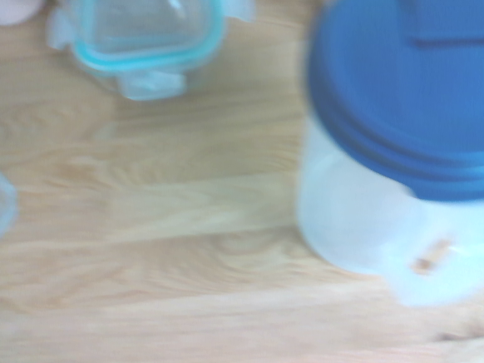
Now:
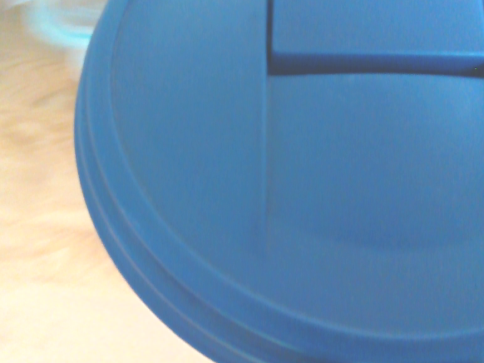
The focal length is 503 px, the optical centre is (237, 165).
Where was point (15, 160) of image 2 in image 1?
[77, 192]
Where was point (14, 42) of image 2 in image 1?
[49, 88]
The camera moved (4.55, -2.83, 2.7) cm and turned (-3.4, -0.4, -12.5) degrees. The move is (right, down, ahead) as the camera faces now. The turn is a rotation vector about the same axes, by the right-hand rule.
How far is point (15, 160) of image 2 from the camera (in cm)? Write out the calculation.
Same point in image 1: (77, 192)
Lens distortion: small
Without the rotation = (77, 192) rotated by (3.4, 0.4, 12.5) degrees = (82, 128)
Shift in x = 82 - 15 = 67 px
Pixels from centre = 82 - 237 = -155 px
Depth = (focal length × move right - pixels from centre × move ahead) / shift = (503 × 4.55 - (-155) × 2.7) / 67 = (2288.65 - (-418.5)) / 67 = 2707.15 / 67 = 40.4 cm
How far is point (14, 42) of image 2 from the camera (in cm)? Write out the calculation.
Same point in image 1: (49, 88)
Lens distortion: small
Without the rotation = (49, 88) rotated by (3.4, 0.4, 12.5) degrees = (75, 18)
Shift in x = 75 - 14 = 61 px
Pixels from centre = 75 - 237 = -162 px
Depth = (focal length × move right - pixels from centre × move ahead) / shift = (503 × 4.55 - (-162) × 2.7) / 61 = (2288.65 - (-437.4)) / 61 = 2726.05 / 61 = 44.7 cm
